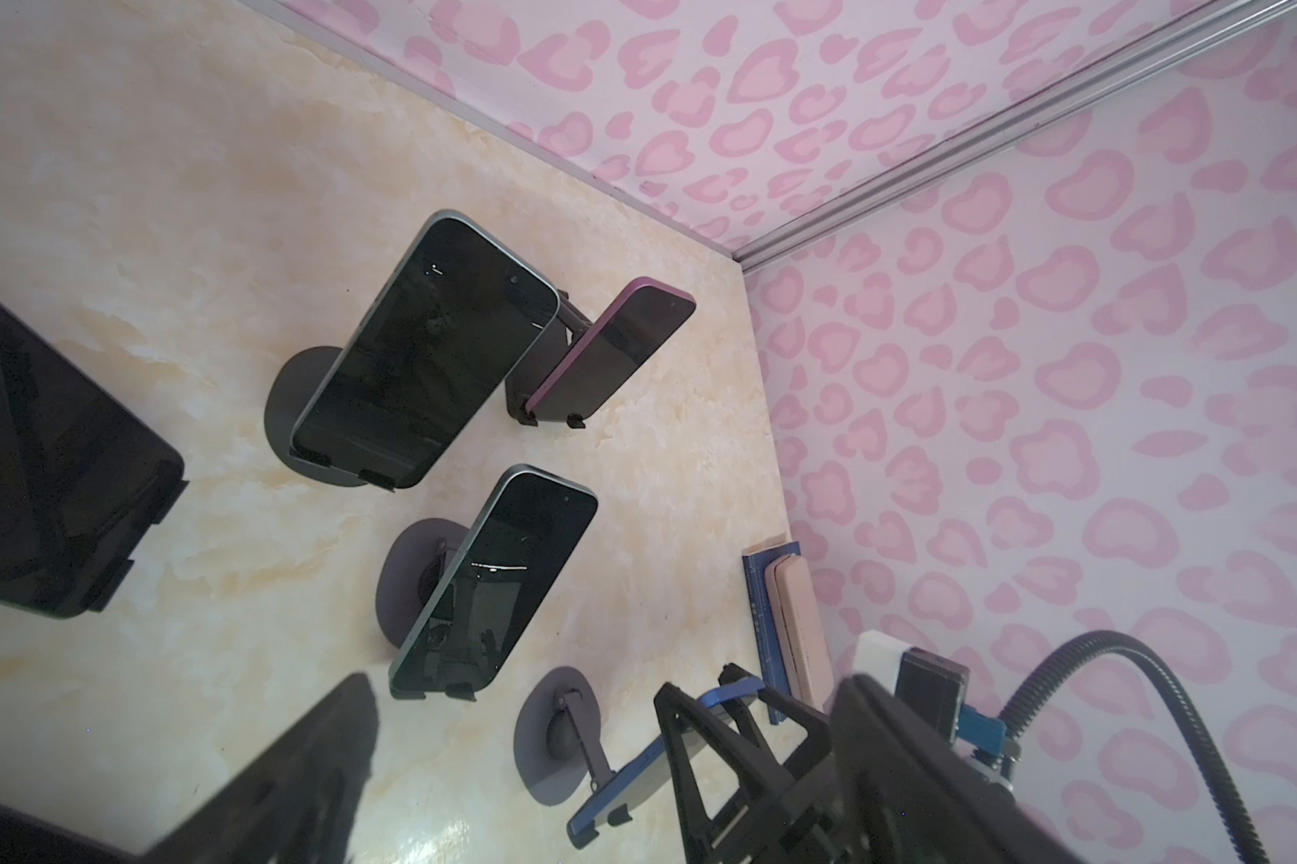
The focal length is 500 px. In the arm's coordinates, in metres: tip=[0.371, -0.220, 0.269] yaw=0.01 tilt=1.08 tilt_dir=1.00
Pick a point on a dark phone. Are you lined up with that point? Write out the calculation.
Dark phone: at (649, 311)
Spot straight below the gripper: (246, 653)
Offset right in the image ≈ 0.166 m
Offset up in the image ≈ 0.204 m
Image right, in the arm's axes = (cos(yaw), sin(yaw)) = (cos(0.01), sin(0.01)) = (1.000, 0.010)
Image up, in the arm's axes = (-sin(yaw), cos(yaw)) = (-0.010, 1.000)
Move = offset right × image right + offset up × image up = 0.166 × (1.000, 0.010) + 0.204 × (-0.010, 1.000) = (0.164, 0.206) m
New position = tip + move = (0.371, -0.220) + (0.164, 0.206) = (0.535, -0.014) m
Length of the move = √(0.164² + 0.206²) = 0.263 m
Lined up (within 0.02 m)? 0.263 ≥ 0.02, so no
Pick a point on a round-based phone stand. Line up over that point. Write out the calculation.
Round-based phone stand: at (307, 366)
Spot straight below the gripper: (246, 653)
Offset right in the image ≈ -0.001 m
Offset up in the image ≈ 0.153 m
Image right, in the arm's axes = (cos(yaw), sin(yaw)) = (cos(0.01), sin(0.01)) = (1.000, 0.010)
Image up, in the arm's axes = (-sin(yaw), cos(yaw)) = (-0.010, 1.000)
Move = offset right × image right + offset up × image up = -0.001 × (1.000, 0.010) + 0.153 × (-0.010, 1.000) = (-0.003, 0.153) m
New position = tip + move = (0.371, -0.220) + (-0.003, 0.153) = (0.368, -0.067) m
Length of the move = √((-0.003)² + 0.153²) = 0.153 m
Already lined up (within 0.02 m)? 0.153 ≥ 0.02, so no
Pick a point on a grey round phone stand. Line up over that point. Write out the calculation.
Grey round phone stand: at (431, 540)
Spot straight below the gripper: (246, 653)
Offset right in the image ≈ 0.095 m
Offset up in the image ≈ 0.063 m
Image right, in the arm's axes = (cos(yaw), sin(yaw)) = (cos(0.01), sin(0.01)) = (1.000, 0.010)
Image up, in the arm's axes = (-sin(yaw), cos(yaw)) = (-0.010, 1.000)
Move = offset right × image right + offset up × image up = 0.095 × (1.000, 0.010) + 0.063 × (-0.010, 1.000) = (0.094, 0.064) m
New position = tip + move = (0.371, -0.220) + (0.094, 0.064) = (0.465, -0.156) m
Length of the move = √(0.094² + 0.064²) = 0.114 m
Already lined up (within 0.02 m)? 0.114 ≥ 0.02, so no
